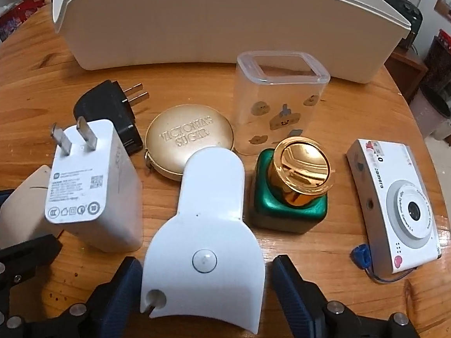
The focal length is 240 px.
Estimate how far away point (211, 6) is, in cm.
12.7
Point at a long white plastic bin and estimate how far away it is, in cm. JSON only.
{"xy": [223, 20], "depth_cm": 13.8}
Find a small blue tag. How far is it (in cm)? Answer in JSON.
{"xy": [362, 255], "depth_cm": 11.5}
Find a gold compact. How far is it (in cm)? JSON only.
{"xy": [190, 144], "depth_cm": 12.9}
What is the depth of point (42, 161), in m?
0.15
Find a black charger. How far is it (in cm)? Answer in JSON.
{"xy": [110, 109], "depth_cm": 13.3}
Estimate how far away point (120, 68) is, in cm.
18.6
